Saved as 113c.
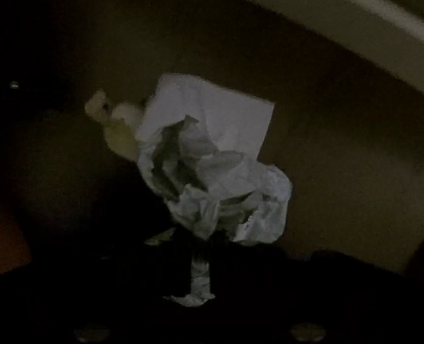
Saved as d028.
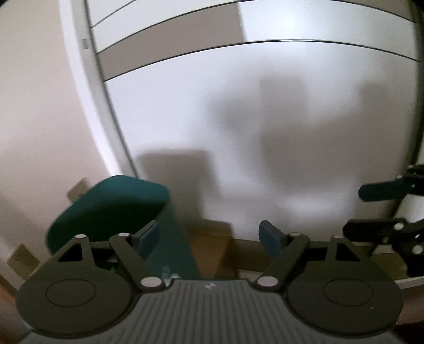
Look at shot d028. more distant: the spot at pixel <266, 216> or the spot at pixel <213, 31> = spot at pixel <266, 216>
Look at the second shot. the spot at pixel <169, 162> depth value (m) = 0.63
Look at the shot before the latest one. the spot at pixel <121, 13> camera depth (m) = 0.32
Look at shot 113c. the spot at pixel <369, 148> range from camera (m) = 0.29
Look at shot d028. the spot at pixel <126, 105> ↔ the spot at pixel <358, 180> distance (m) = 0.71
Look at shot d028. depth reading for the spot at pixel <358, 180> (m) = 0.42
